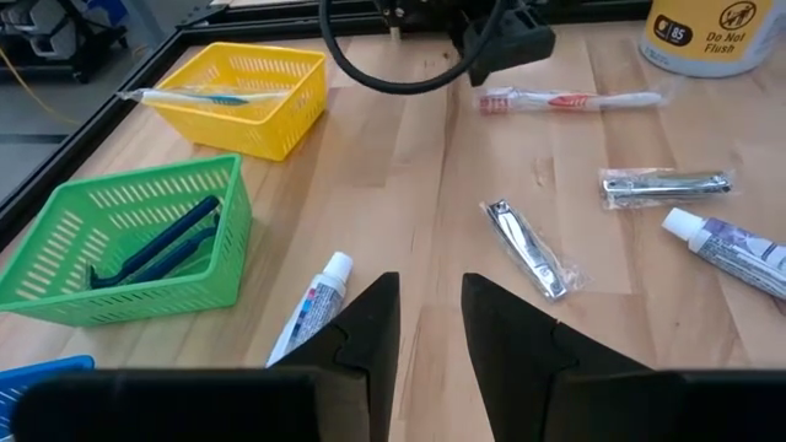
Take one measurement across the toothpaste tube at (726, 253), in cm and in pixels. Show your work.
Physical size ≈ 2.6 cm
Endpoints: (720, 267), (739, 229)
Size in pixels = sqrt((739 - 720)^2 + (267 - 229)^2) = 42 px
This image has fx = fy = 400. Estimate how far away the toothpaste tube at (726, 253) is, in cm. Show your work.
Depth = focal length * physical size / size in pixels = 400 * 2.6 / 42 = 24.8 cm
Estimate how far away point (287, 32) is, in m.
0.532
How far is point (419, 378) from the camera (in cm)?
23.7
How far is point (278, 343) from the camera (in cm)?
25.2
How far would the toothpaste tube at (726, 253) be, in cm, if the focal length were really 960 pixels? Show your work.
Depth = focal length * physical size / size in pixels = 960 * 2.6 / 42 = 59.4 cm
